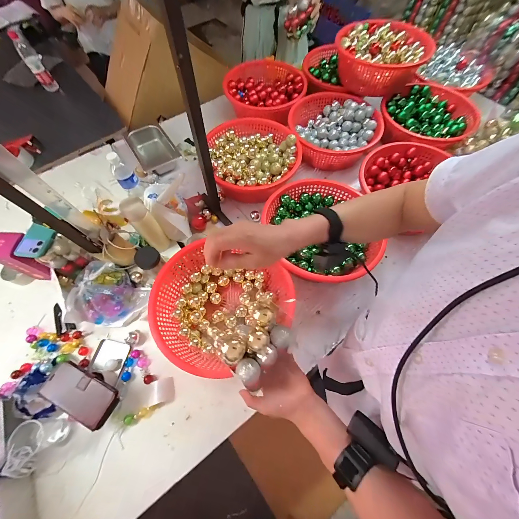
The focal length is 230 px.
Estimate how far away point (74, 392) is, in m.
0.552
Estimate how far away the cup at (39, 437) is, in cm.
55.2
